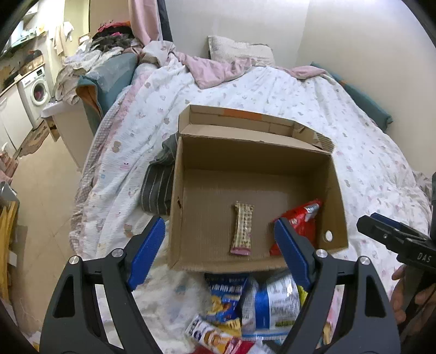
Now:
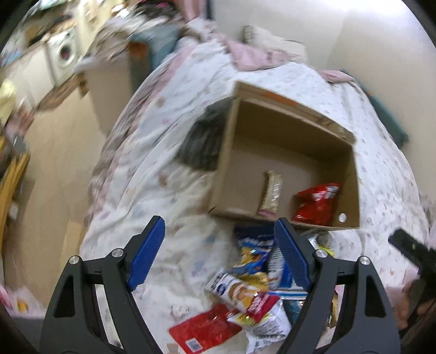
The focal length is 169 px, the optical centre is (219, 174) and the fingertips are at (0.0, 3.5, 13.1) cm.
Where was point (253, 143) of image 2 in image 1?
[215, 175]
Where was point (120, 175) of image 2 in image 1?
[90, 230]
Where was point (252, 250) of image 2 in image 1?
[221, 299]
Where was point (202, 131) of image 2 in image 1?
[156, 174]
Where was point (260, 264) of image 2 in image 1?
[230, 312]
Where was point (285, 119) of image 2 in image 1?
[243, 144]
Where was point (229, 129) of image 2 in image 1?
[177, 172]
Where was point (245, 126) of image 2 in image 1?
[200, 159]
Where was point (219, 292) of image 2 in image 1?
[196, 338]
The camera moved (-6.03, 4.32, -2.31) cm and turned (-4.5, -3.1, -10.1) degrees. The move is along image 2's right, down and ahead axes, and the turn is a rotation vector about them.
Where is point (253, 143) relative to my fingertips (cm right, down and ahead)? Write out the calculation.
Same point in image 1: (215, 175)
Lens distortion: small
Corrected for the turn = (215, 175) rotated by (4.5, 3.1, 10.1) degrees = (225, 162)
Parallax in x = 225 − 253 = -28 px
Pixels from centre = 225 − 219 = 6 px
Depth = (focal length × move right − pixels from centre × move ahead) / parallax = (169 × (-6.03) − 6 × (-2.31)) / (-28) = (-1019.07 − (-13.86)) / (-28) = -1005.21 / (-28) = 35.9 cm
Right of the camera ≈ 7.6 cm
Down from the camera ≈ -6.9 cm
From the fingertips = (right, down, depth) − fingertips = (7.6, -6.9, 35.9) − (0.0, 3.5, 13.1) = (7.6, -10.4, 22.8) cm
Would the fingertips close on that exact spot? no
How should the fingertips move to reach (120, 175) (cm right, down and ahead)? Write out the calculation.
Same point in image 1: (90, 230)
Lens distortion: too large to triangulate
Depth by eye ≈ 29.1 cm
Right of the camera ≈ -19.5 cm
Down from the camera ≈ 0.1 cm
From the fingertips = (right, down, depth) − fingertips = (-19.5, 0.1, 29.1) − (0.0, 3.5, 13.1) = (-19.5, -3.4, 16.0) cm
Would the fingertips close on that exact spot? no
